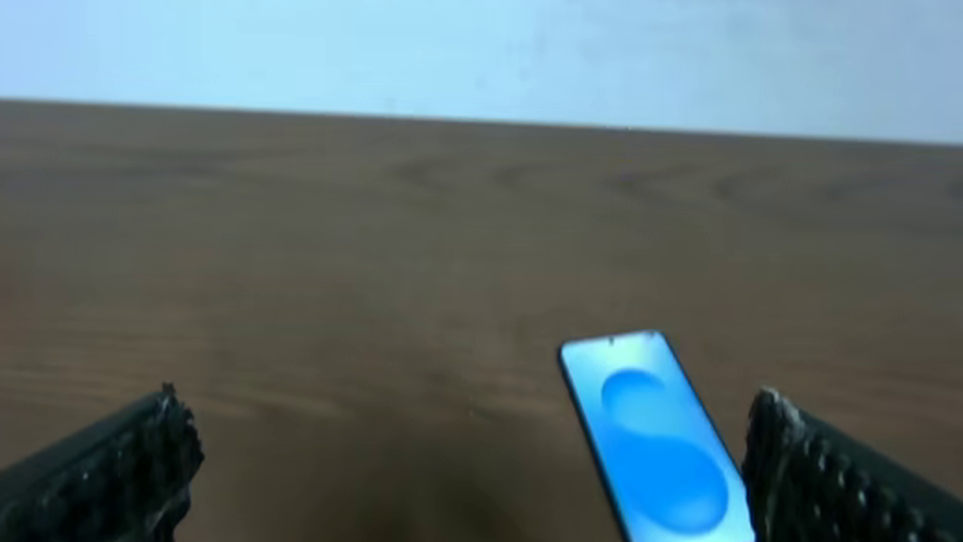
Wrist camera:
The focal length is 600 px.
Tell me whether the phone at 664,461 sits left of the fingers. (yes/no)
no

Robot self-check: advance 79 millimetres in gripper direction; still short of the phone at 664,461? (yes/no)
yes

